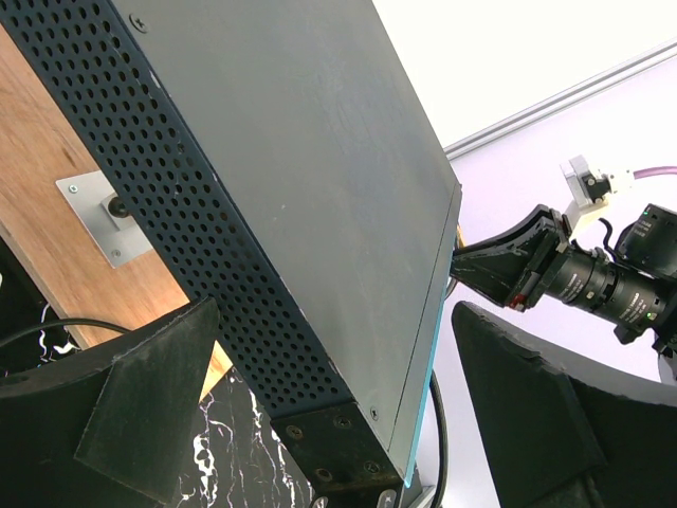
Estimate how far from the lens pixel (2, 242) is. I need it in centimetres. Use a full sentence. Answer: The depth of pixel (2, 242) is 35.1 cm.
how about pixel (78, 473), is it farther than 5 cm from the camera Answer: yes
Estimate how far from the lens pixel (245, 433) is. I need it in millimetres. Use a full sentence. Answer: From the viewpoint of this photo, pixel (245, 433) is 510 mm away.
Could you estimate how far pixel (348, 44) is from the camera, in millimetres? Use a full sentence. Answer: The distance from the camera to pixel (348, 44) is 319 mm.
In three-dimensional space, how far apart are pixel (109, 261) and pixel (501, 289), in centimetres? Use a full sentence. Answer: The distance from pixel (109, 261) to pixel (501, 289) is 40.5 cm.
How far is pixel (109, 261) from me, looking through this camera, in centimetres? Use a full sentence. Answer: Pixel (109, 261) lies at roughly 41.6 cm from the camera.
